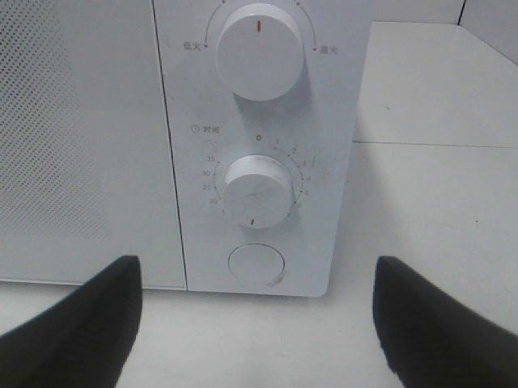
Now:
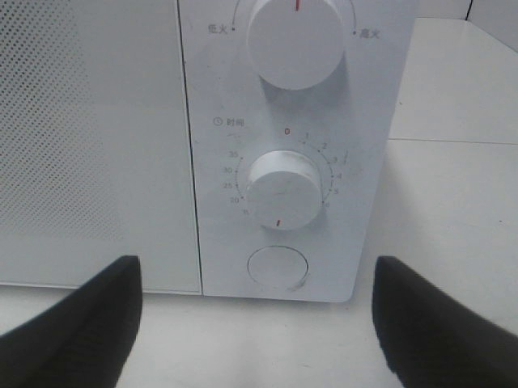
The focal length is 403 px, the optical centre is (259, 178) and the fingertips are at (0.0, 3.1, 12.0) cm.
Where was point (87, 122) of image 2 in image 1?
[75, 126]
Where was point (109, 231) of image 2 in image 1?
[99, 230]
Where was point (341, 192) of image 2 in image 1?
[312, 193]
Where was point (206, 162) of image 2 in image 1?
[186, 165]
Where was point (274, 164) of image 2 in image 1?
[247, 168]
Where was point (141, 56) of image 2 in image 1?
[123, 68]
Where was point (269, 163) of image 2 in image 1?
[243, 167]
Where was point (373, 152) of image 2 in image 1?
[338, 156]
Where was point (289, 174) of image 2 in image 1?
[261, 177]
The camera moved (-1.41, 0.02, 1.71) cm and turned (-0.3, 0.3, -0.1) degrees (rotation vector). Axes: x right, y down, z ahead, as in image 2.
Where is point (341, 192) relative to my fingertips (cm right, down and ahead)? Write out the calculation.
In image 1: (312, 193)
Lens distortion: small
With the camera's turn undone = (312, 193) rotated by (0.3, -0.3, 0.1) degrees = (310, 191)
Disparity in x = 310 - 341 = -31 px
Pixels from centre = 310 - 259 = 51 px
Depth = (focal length * move right - pixels from centre * move ahead) / disparity = (403 * (-1.41) - 51 * 1.71) / (-31) = (-568.23 - 87.21) / (-31) = -655.44 / (-31) = 21.1 cm
Right of the camera = (x - centre x) * depth / focal length = (341 - 259) * 21.1 / 403 = 4.3 cm
Down from the camera = (y - centre y) * depth / focal length = (192 - 178) * 21.1 / 403 = 0.7 cm
Offset = (right, down, depth) - fingertips = (4.3, 0.7, 21.1) - (0.0, 3.1, 12.0) = (4.3, -2.4, 9.1) cm
Between the fingers? no
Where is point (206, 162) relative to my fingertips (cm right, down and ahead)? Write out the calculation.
In image 1: (186, 165)
Lens distortion: small
With the camera's turn undone = (186, 165) rotated by (0.3, -0.3, 0.1) degrees = (184, 163)
Disparity in x = 184 - 206 = -22 px
Pixels from centre = 184 - 259 = -75 px
Depth = (focal length * move right - pixels from centre * move ahead) / disparity = (403 * (-1.41) - (-75) * 1.71) / (-22) = (-568.23 - (-128.25)) / (-22) = -439.98 / (-22) = 20.0 cm
Right of the camera = (x - centre x) * depth / focal length = (206 - 259) * 20.0 / 403 = -2.6 cm
Down from the camera = (y - centre y) * depth / focal length = (162 - 178) * 20.0 / 403 = -0.8 cm
Offset = (right, down, depth) - fingertips = (-2.6, -0.8, 20.0) - (0.0, 3.1, 12.0) = (-2.6, -3.9, 8.0) cm
Between the fingers? no
